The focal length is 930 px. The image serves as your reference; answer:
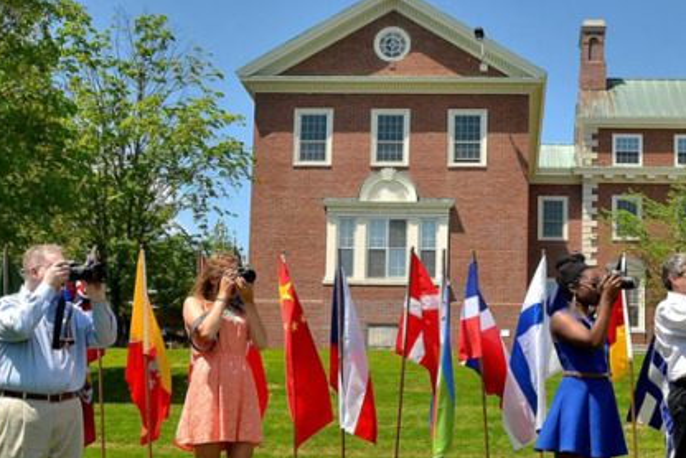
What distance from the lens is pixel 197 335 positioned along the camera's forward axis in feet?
20.5

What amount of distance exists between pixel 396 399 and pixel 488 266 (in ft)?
48.2

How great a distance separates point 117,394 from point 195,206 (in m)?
13.8

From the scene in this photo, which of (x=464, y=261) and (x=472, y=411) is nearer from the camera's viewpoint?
(x=472, y=411)

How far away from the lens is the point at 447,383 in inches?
379

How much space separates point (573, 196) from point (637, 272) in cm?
543

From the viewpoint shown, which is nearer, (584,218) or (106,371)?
(106,371)

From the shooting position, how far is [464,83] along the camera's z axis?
109ft

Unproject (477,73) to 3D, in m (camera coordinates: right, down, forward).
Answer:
(4.81, -5.54, 33.35)

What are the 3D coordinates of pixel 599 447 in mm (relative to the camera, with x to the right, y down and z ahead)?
(1627, 1385, 5730)

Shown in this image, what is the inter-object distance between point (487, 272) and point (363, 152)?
6282 millimetres

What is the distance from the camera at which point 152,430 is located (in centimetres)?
1043

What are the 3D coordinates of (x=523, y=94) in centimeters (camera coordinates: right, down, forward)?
(641, -476, 3298)

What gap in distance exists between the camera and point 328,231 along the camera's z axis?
111 ft

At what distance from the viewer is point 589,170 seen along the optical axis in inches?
1597

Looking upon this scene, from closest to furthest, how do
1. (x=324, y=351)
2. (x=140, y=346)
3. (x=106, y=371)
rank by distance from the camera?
1. (x=140, y=346)
2. (x=106, y=371)
3. (x=324, y=351)

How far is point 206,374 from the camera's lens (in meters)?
6.28

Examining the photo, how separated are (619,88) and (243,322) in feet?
136

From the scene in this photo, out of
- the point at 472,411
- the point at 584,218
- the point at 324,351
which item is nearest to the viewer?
the point at 472,411

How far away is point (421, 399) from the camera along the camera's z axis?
1931 centimetres

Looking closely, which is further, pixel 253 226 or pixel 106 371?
pixel 253 226

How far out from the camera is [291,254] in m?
34.0

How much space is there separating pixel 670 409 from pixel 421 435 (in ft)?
29.9
